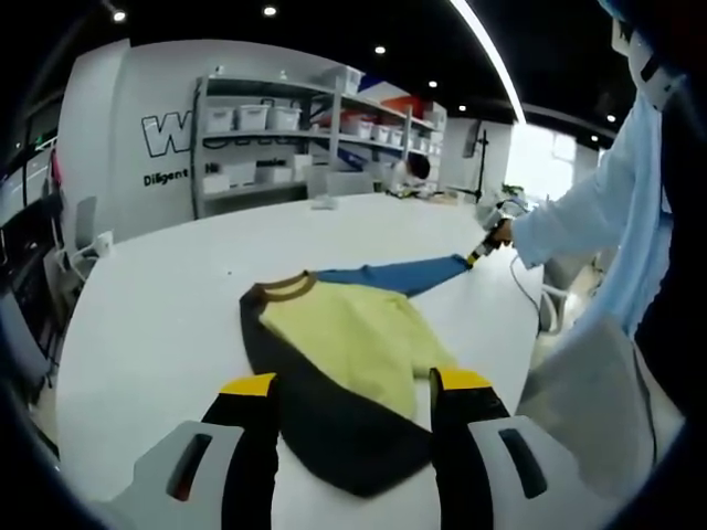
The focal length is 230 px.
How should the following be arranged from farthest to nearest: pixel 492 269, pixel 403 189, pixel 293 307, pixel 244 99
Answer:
pixel 244 99, pixel 403 189, pixel 492 269, pixel 293 307

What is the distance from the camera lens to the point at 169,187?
1.767 m

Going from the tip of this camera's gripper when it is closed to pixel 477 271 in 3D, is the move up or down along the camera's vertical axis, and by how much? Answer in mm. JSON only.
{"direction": "up", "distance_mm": 32}

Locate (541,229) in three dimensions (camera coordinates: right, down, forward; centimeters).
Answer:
(40.6, -7.8, 39.5)

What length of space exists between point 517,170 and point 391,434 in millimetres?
5861

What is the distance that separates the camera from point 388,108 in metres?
2.819

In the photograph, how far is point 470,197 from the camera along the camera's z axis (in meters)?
1.920

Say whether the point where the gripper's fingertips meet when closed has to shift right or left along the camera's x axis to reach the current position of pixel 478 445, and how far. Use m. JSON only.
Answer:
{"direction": "right", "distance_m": 0.037}

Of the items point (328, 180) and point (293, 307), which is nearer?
point (293, 307)

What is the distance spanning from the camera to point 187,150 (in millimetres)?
1760

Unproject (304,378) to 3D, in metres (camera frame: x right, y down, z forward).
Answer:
(-0.061, 0.131, 0.242)

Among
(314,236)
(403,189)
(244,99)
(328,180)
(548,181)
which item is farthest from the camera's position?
(548,181)

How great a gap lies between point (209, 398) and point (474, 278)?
60.5 cm

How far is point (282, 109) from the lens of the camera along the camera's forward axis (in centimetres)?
181.8

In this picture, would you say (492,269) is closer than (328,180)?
Yes

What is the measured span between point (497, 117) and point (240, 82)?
545.1cm

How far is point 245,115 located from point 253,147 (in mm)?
752

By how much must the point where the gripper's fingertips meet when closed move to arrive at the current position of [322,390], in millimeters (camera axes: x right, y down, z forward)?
(-37, 88, 106)

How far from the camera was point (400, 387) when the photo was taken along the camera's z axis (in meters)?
0.234

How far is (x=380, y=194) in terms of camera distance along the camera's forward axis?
1.583 m

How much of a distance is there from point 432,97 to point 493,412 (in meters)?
5.583

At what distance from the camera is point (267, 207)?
1.069m

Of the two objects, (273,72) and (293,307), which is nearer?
(293,307)

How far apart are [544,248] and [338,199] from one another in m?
1.136

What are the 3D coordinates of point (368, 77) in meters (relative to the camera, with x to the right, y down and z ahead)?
(0.179, -3.114, 3.001)

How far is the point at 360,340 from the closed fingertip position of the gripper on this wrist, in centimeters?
22.0

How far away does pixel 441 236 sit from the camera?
83.3cm
